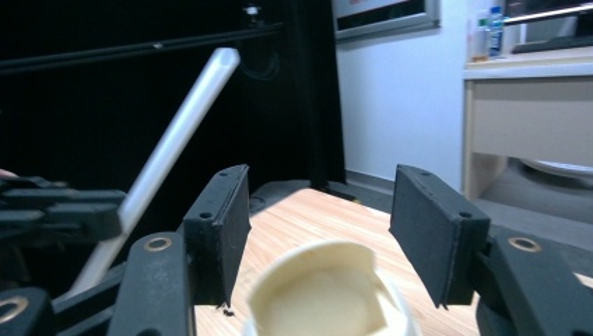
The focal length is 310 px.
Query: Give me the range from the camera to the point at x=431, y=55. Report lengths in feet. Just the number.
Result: 4.7
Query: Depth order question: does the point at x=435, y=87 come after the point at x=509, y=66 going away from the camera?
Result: yes
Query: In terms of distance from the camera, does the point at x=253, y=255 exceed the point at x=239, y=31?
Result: no
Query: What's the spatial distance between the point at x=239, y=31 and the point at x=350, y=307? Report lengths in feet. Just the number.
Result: 5.0
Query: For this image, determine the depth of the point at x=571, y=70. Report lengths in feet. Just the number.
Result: 3.6
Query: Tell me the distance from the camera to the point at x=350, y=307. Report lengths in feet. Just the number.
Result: 0.7
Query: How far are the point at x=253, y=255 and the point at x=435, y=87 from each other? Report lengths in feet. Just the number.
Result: 4.3
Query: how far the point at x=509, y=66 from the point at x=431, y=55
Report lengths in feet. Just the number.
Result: 1.1
